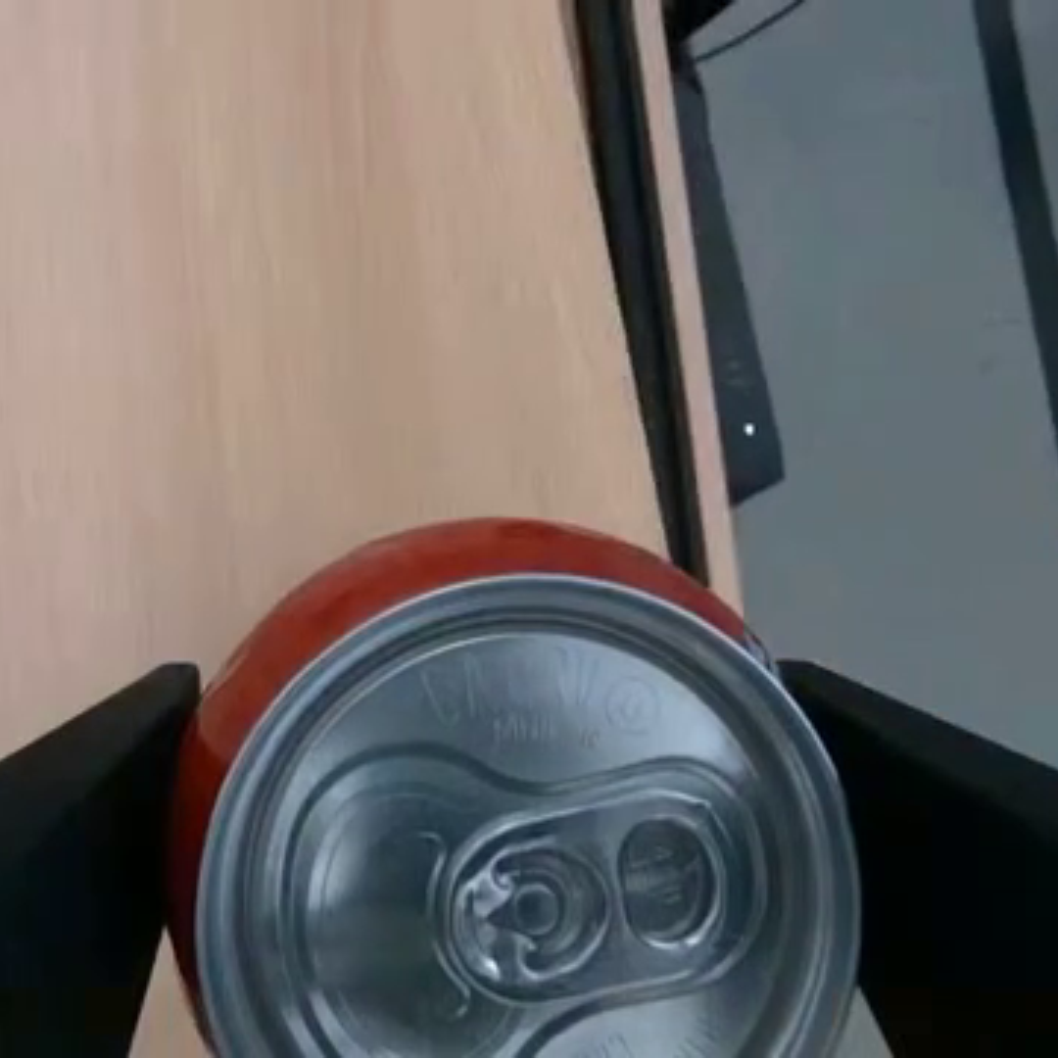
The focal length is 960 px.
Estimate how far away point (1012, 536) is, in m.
1.324
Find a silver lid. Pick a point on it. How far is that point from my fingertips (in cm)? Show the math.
Where the fingertips would meet: pixel (498, 698), depth ~ 10.9 cm
Silver lid: pixel (527, 868), depth ~ 7.6 cm
Ahead = object depth - fingertip depth = 7.6 - 10.9 = -3.3 cm
Right of the fingertips ~ -0.1 cm
Down from the fingertips ~ 0.8 cm
Straight-line distance = sqrt(ahead**2 + right**2 + down**2) = sqrt((-3.3)**2 + (-0.1)**2 + 0.8**2) = 3.4 cm
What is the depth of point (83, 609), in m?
0.216
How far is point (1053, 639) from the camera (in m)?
1.312
